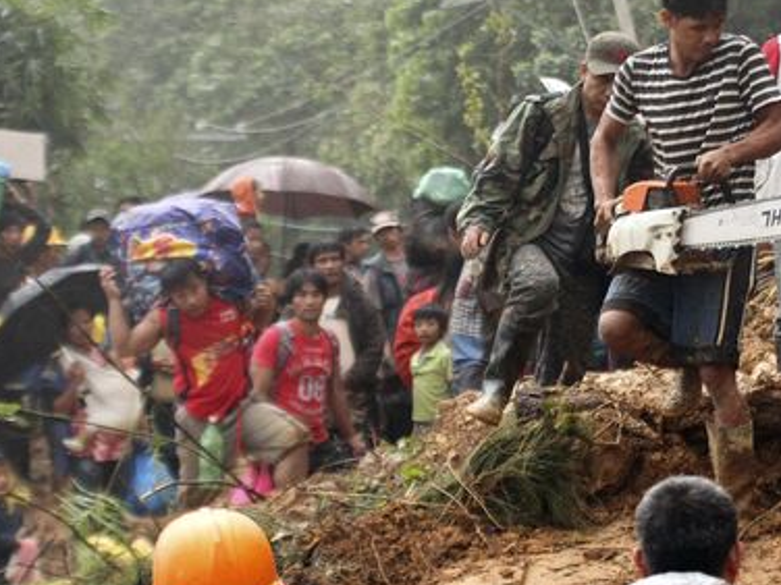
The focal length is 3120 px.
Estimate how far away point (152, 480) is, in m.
16.16
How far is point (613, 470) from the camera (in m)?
11.73
